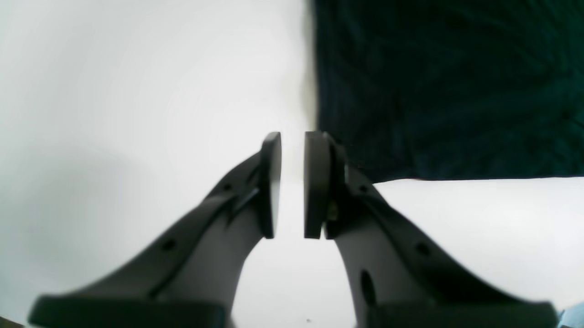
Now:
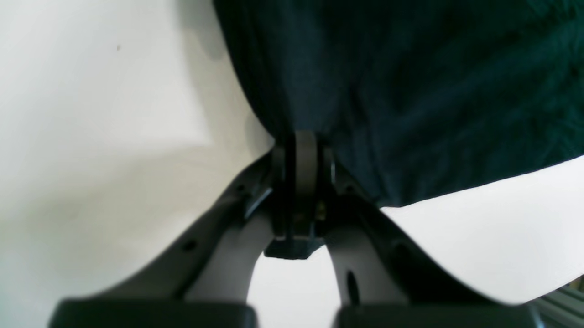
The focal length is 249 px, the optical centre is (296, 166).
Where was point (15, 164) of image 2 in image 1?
[181, 159]
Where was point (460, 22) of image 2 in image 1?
[479, 101]
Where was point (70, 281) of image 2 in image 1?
hidden
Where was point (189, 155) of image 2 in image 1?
[290, 168]
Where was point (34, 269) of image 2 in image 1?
hidden
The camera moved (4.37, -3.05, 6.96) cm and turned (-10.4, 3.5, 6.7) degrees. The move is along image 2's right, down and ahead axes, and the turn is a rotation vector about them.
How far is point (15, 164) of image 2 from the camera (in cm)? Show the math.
In image 1: (181, 159)
Lens distortion: too large to triangulate
Depth by eye: about 13.8 cm
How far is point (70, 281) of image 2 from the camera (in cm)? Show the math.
In image 1: hidden, so can't triangulate
Depth by eye: about 15.2 cm
